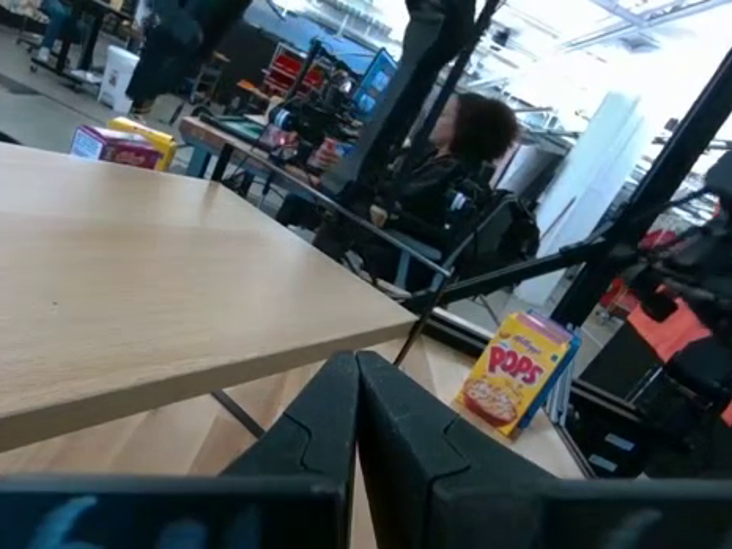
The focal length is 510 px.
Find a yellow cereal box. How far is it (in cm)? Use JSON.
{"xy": [524, 356], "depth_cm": 59.3}
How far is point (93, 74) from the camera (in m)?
5.490
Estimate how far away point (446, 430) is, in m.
0.070
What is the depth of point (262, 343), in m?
0.216
